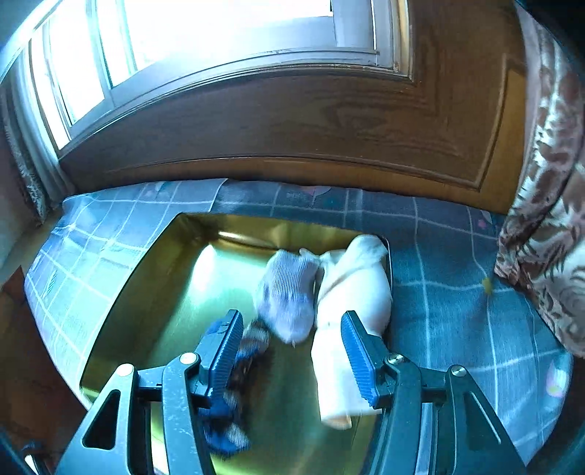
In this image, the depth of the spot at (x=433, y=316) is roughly 202 millimetres.
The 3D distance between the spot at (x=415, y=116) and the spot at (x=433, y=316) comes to 233 millimetres.
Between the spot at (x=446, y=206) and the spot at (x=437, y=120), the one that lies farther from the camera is the spot at (x=446, y=206).
